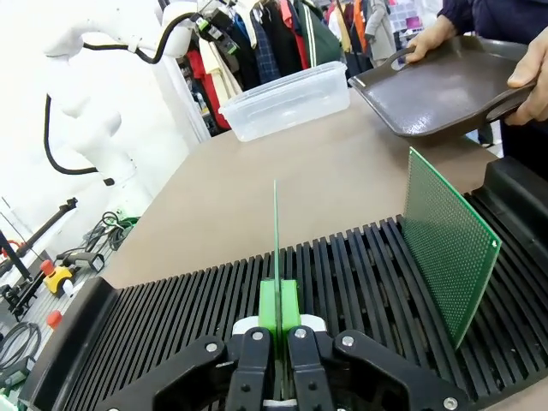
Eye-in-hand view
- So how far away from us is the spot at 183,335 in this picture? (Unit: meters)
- 0.233 m
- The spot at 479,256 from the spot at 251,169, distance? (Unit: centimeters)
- 47.7 cm
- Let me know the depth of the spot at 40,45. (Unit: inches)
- 24.3 in
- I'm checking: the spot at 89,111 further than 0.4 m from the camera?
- Yes
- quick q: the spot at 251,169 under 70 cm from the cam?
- Yes
